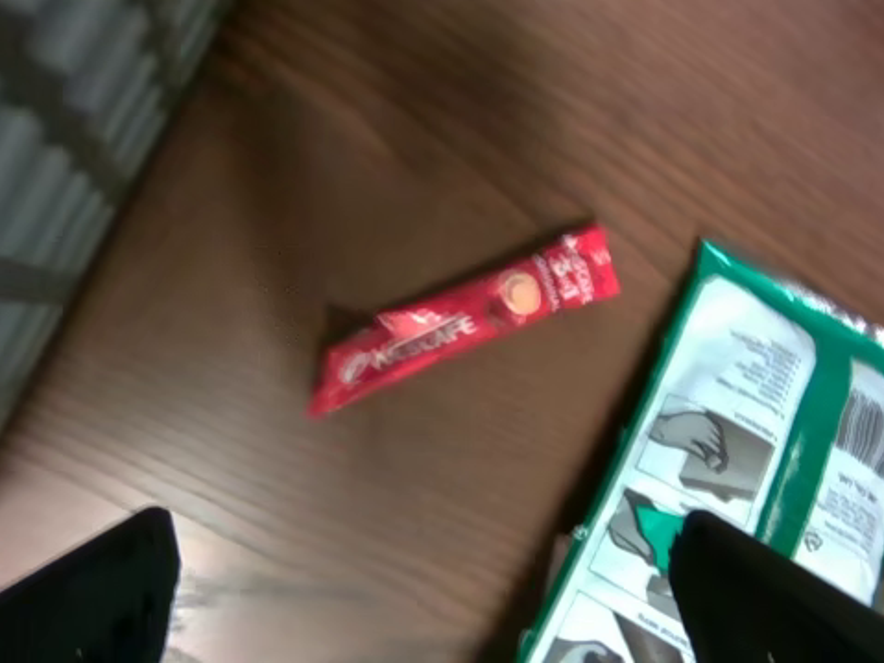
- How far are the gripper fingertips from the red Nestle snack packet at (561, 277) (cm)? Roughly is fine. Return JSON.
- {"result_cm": 19}
